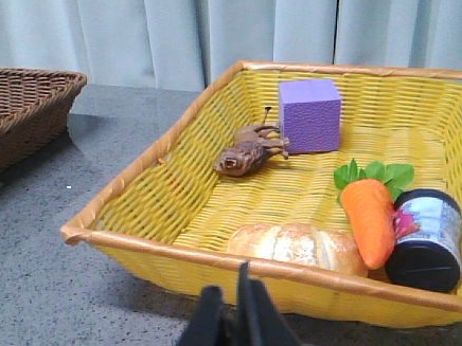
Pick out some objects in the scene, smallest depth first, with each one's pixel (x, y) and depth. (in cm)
- bread roll: [298, 242], 33.1 cm
- orange toy carrot: [367, 196], 39.1 cm
- brown toy animal: [251, 147], 52.1 cm
- purple box: [311, 121], 54.6 cm

